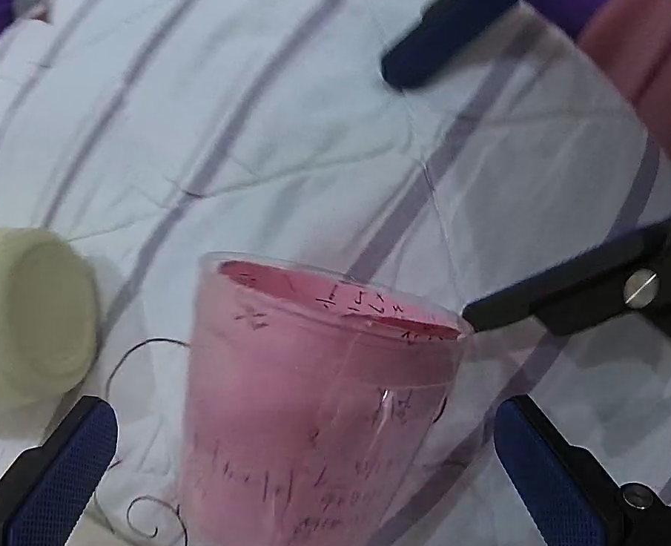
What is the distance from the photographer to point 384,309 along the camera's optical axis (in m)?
0.132

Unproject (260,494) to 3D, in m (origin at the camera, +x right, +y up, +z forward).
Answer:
(-0.015, -0.047, 0.088)

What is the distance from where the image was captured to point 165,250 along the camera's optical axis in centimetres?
15.6

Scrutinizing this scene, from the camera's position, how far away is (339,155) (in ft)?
0.470

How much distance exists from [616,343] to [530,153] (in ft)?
0.209

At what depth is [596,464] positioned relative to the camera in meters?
0.076

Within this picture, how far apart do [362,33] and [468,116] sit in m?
0.048

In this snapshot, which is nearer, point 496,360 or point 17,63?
point 496,360

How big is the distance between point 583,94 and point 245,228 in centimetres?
12.4

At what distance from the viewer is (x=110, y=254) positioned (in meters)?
0.162

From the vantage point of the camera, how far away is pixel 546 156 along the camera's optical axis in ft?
0.422

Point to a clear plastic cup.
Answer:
(313, 434)

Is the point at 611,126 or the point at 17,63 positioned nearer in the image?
the point at 611,126

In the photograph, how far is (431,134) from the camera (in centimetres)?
13.7

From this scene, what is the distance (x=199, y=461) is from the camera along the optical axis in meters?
0.096

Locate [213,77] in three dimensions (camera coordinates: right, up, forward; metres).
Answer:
(-0.045, 0.074, 0.157)

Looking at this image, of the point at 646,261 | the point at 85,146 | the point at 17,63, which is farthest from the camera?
the point at 17,63

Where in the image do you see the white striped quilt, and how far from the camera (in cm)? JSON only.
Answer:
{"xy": [239, 115], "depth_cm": 15.3}
